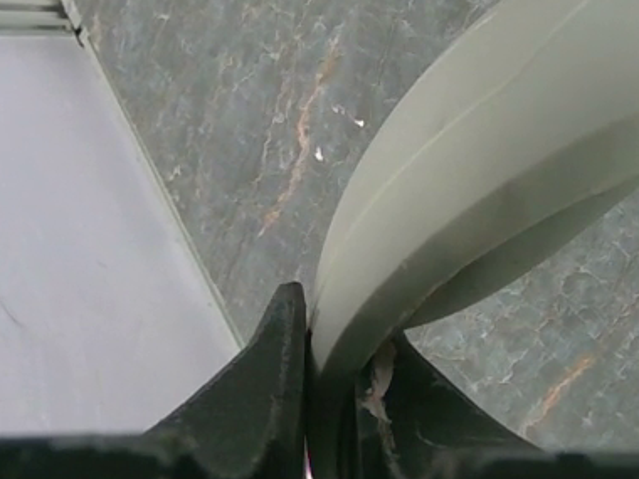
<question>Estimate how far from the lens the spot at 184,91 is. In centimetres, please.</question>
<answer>approximately 64 centimetres</answer>
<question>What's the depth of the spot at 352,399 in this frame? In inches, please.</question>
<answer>approximately 4 inches</answer>
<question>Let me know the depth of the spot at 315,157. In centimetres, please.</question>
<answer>approximately 55 centimetres</answer>
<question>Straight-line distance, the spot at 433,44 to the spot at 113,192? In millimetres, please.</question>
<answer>approximately 412 millimetres</answer>
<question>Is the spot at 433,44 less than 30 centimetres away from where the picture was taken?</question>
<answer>no</answer>
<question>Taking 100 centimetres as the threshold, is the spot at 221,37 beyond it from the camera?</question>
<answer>no</answer>
